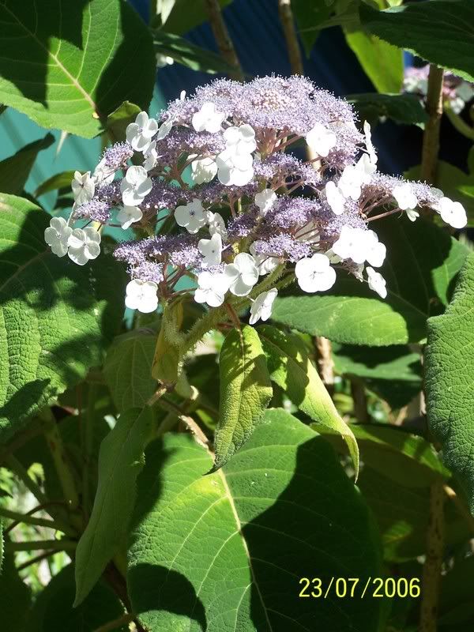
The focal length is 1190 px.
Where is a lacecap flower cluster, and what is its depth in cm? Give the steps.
Position in the image: (241, 197)
Edges: (51, 222), (459, 203)
Span in pixels = √((459 - 51)² + (222 - 203)²) = 408 px
Physical span ≈ 24.0 cm
Depth = focal length · physical span / span in pixels = 1190 · 24.0 / 408 = 70.0 cm
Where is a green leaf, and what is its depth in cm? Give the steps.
Position in the image: (112, 498)
Edges: (79, 603), (137, 409)
Span in pixels = √((137 - 79)² + (603 - 409)²) = 202 px
Physical span ≈ 12.5 cm
Depth = focal length · physical span / span in pixels = 1190 · 12.5 / 202 = 73.6 cm
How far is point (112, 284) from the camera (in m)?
0.798
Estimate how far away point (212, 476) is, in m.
0.832
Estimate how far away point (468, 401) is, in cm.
72.3
